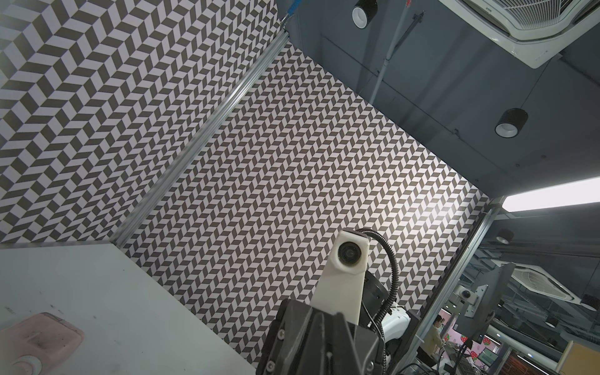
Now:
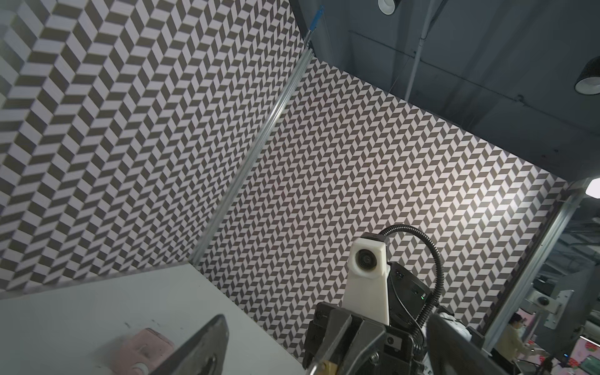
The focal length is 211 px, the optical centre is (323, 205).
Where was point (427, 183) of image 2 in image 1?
[384, 184]
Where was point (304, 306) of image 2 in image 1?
[253, 297]
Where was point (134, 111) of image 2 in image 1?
[54, 29]
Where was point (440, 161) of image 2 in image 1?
[396, 166]
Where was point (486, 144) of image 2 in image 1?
[434, 158]
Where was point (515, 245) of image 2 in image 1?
[449, 246]
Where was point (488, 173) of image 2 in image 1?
[434, 183]
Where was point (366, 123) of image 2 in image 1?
[334, 119]
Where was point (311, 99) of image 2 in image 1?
[282, 83]
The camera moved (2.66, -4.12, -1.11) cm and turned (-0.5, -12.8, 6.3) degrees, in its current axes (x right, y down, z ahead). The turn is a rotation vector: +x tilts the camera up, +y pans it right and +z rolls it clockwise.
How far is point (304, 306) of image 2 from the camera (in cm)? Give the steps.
In image 1: (253, 297)
Lens distortion: small, but non-square pixels can throw off triangulation
Depth ~ 79.4 cm
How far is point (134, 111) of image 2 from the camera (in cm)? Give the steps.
In image 1: (54, 29)
Lens distortion: small, but non-square pixels can throw off triangulation
Depth ~ 46.8 cm
